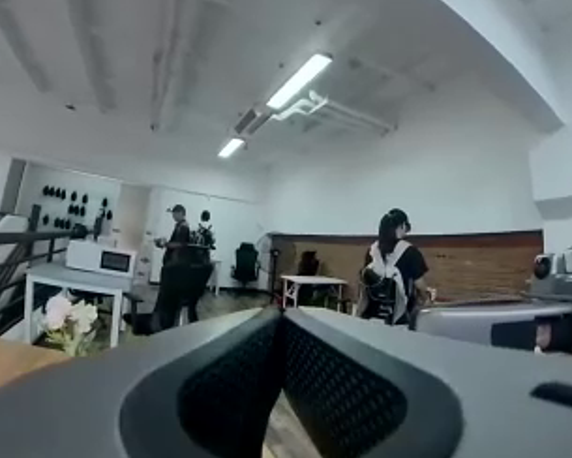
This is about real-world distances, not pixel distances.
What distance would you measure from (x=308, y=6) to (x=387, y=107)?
5.880ft

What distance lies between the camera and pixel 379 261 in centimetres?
204.5

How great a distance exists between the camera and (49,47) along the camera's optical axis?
286.2cm

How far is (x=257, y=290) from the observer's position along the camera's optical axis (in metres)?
6.243

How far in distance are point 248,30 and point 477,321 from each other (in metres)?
3.253

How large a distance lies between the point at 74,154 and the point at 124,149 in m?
1.117

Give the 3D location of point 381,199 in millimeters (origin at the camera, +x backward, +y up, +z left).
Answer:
(-3545, 350, -1231)

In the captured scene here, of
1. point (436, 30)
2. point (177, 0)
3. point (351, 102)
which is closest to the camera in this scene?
point (436, 30)

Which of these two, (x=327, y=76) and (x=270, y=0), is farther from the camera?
(x=327, y=76)

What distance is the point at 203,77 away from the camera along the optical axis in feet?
11.660

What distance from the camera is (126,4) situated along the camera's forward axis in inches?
86.62

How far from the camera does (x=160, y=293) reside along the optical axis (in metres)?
2.037

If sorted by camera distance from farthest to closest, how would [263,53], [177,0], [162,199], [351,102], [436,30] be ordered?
[162,199]
[351,102]
[263,53]
[177,0]
[436,30]

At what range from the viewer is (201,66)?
3267 millimetres

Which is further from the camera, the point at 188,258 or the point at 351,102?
the point at 351,102

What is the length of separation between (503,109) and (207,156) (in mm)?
5349

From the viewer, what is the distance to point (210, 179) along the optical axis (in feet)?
19.482

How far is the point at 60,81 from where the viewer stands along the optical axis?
381.8 centimetres

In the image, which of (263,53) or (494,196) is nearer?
(494,196)

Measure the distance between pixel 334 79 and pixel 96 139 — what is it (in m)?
5.054

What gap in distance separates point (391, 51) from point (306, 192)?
2.978m

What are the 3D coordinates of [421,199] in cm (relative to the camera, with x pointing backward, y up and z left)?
(-301.3, 28.8, -151.2)

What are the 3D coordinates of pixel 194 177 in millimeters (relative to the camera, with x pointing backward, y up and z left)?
(-5813, 1074, 1979)
